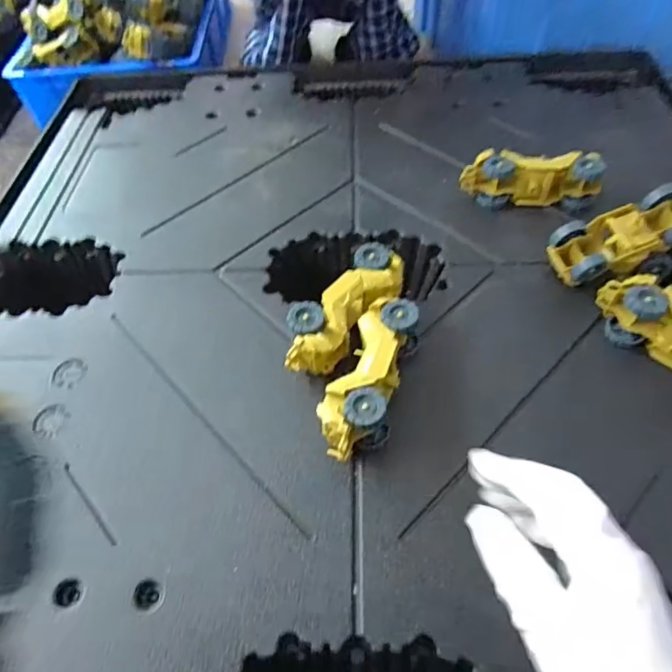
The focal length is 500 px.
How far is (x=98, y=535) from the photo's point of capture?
45.3 cm

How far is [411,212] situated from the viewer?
0.681 meters

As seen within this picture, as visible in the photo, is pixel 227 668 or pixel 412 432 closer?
pixel 227 668

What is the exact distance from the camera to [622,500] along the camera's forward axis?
0.452 m

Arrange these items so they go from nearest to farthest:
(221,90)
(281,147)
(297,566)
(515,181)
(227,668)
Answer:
1. (227,668)
2. (297,566)
3. (515,181)
4. (281,147)
5. (221,90)

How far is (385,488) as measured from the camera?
1.529ft

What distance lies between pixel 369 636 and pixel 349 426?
0.546 ft

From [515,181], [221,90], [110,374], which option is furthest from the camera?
[221,90]

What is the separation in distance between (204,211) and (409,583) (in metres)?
0.536

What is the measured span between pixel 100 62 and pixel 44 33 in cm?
10.6

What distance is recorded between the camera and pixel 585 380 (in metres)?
0.512

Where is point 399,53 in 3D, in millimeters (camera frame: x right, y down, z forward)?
(131, -586, 1029)

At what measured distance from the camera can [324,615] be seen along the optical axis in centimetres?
40.7

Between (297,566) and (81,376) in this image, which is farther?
(81,376)

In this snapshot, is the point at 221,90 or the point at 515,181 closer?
the point at 515,181

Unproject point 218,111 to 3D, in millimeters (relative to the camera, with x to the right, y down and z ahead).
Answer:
(-203, -386, 853)

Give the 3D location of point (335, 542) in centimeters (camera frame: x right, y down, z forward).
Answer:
(0.0, 18.3, 44.0)

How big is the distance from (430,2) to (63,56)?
2.600ft

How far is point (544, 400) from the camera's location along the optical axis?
0.508 meters

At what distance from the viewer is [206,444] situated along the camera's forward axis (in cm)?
50.1

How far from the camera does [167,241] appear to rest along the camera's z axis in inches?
26.42

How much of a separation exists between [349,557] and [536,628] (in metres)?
0.232

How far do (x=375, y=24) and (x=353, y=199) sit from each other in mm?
471
